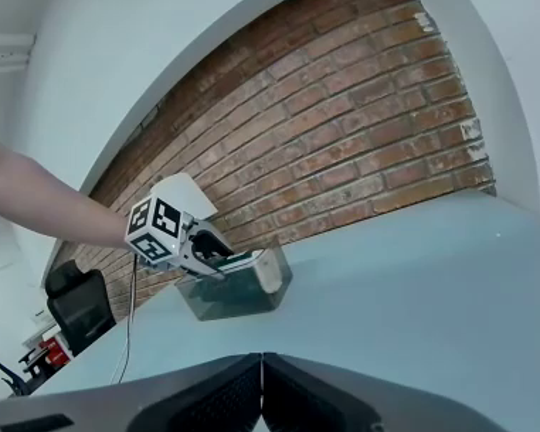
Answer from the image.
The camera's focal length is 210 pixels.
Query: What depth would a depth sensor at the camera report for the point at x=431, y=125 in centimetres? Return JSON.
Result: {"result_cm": 47.0}
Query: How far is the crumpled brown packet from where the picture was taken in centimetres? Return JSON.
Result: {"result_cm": null}
